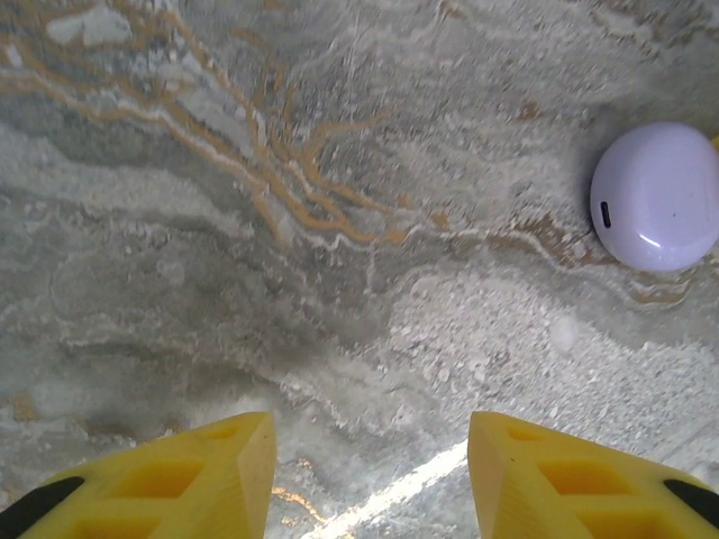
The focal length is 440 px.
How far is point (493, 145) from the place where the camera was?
0.451 ft

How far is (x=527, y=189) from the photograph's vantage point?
142mm

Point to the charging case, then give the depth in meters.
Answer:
(657, 197), 0.136 meters

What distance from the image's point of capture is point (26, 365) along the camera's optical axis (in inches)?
3.82

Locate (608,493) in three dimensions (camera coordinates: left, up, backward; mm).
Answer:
(-36, -33, -65)

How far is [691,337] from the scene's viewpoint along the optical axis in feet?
0.562

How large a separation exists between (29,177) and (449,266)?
0.108m

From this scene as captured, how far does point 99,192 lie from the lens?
101mm

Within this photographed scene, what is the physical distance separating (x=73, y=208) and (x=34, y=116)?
0.021 metres

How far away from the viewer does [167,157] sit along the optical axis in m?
0.106

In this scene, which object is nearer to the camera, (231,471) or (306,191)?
(231,471)

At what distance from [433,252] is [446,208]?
1.4cm

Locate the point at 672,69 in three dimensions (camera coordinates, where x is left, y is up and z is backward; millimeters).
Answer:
(-116, 76, -164)

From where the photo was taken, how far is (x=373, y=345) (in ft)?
0.411

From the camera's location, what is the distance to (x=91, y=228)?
0.330 feet

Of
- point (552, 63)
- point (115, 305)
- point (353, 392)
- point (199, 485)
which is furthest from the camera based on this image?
point (552, 63)

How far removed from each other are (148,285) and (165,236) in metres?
0.012

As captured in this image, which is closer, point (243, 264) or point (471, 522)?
point (243, 264)
